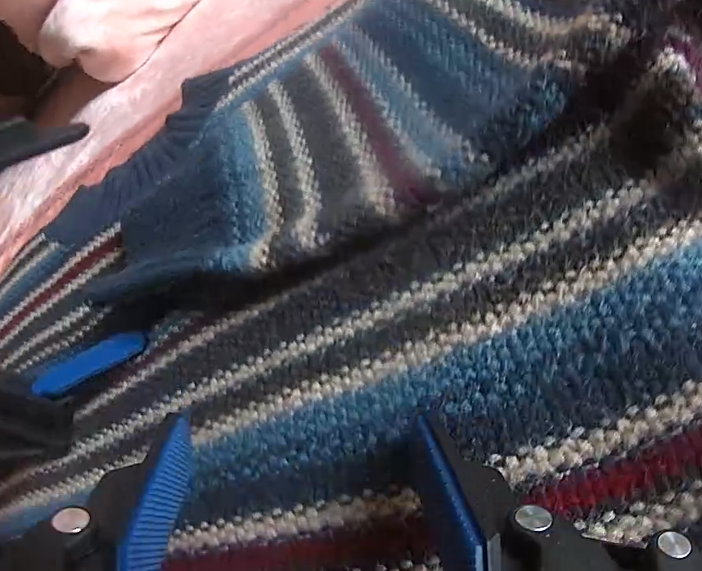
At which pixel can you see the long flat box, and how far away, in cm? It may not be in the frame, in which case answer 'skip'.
skip
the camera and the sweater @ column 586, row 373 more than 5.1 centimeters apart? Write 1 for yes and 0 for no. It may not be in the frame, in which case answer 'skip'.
1
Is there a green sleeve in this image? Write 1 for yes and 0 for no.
0
